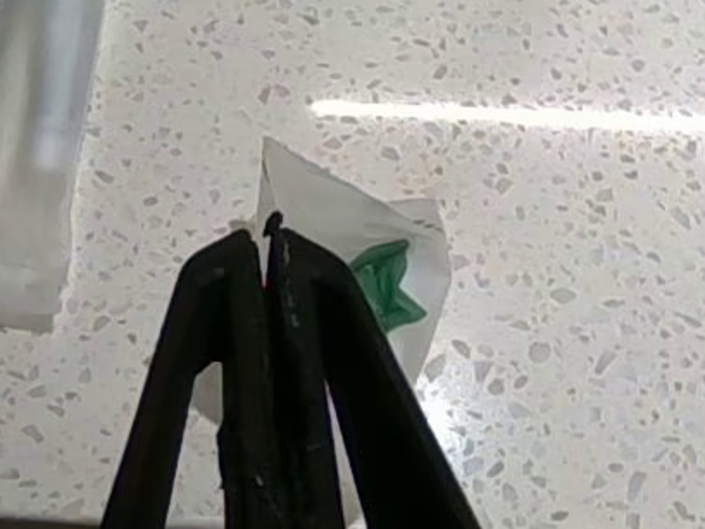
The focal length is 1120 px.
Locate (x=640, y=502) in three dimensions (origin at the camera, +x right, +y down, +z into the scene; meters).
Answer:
(0.067, 0.057, 0.276)

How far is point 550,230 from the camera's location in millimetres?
314

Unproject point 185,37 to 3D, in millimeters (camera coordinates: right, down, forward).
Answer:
(-51, -68, 336)

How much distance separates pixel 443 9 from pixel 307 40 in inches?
1.71

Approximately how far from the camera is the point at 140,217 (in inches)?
11.88

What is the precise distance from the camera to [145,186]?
1.008ft

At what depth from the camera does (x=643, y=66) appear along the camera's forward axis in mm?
347

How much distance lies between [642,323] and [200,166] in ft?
0.406

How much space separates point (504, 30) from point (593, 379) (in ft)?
0.378

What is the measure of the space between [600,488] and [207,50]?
0.165 m

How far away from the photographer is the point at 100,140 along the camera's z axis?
1.029 feet

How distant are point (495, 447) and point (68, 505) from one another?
10.5 centimetres

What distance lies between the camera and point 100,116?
0.318m

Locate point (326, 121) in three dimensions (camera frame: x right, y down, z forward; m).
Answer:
(-0.008, -0.040, 0.325)

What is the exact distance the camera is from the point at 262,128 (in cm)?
32.2

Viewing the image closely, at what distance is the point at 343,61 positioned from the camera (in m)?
0.337

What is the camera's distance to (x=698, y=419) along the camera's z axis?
28.9 centimetres
